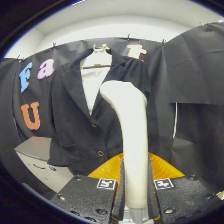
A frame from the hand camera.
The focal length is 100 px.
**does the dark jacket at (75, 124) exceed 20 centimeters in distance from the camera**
Yes.

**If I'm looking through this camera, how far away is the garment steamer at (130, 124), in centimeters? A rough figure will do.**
~12 centimeters.

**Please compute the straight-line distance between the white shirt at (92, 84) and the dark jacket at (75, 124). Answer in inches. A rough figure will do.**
~7 inches.

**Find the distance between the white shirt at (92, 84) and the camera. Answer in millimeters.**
~350 millimeters.

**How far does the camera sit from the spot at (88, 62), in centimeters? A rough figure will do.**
~36 centimeters.

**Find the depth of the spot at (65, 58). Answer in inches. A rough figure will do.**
~28 inches.

